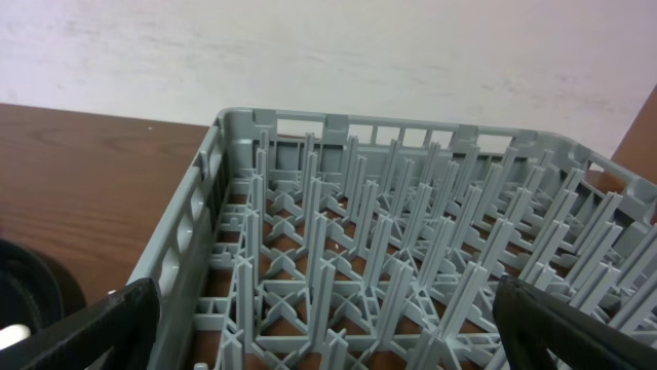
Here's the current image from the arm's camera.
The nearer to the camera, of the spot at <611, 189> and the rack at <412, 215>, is the rack at <412, 215>.
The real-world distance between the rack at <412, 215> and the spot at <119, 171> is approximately 0.39 m.
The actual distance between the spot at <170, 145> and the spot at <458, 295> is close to 0.47 m.
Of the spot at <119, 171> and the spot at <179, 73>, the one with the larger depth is the spot at <179, 73>.
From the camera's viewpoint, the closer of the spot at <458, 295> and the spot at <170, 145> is the spot at <458, 295>.
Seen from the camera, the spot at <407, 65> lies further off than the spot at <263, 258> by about 0.21 m.
